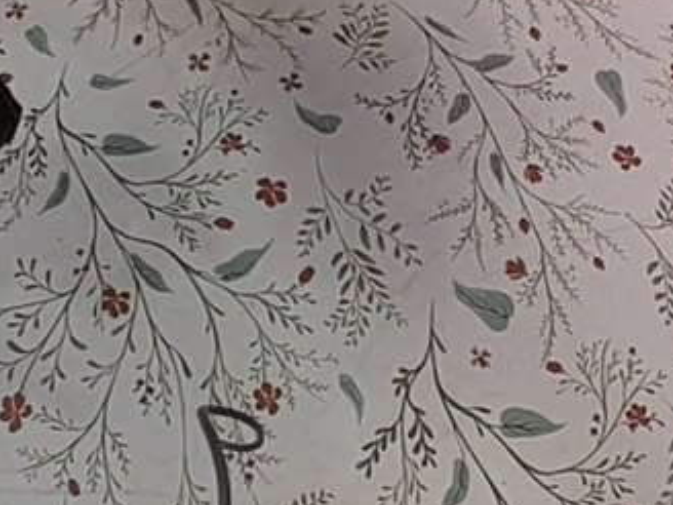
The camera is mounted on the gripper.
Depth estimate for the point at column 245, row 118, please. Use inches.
about 14.5in
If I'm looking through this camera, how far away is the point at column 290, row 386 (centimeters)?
about 31.9cm
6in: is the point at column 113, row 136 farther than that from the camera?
yes
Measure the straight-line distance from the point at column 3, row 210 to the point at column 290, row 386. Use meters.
about 0.180m
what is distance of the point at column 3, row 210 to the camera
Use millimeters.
about 343mm
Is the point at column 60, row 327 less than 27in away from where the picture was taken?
yes
